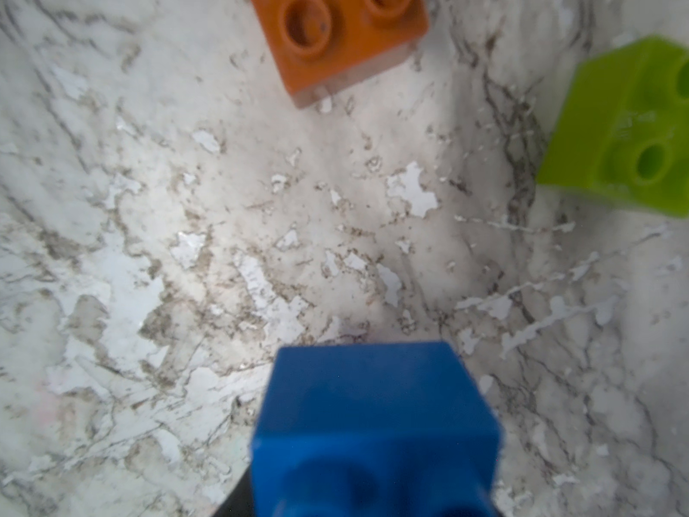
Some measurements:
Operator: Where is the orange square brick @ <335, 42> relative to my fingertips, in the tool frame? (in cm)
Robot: 0.3 centimetres left; 9.8 centimetres up; 0.7 centimetres forward
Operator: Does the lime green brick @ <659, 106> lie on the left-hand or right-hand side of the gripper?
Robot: right
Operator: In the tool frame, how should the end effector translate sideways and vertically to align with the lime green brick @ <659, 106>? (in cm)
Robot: 7.0 centimetres right; 8.7 centimetres up
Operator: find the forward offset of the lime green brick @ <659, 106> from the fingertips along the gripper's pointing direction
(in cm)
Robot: about 1.1 centimetres
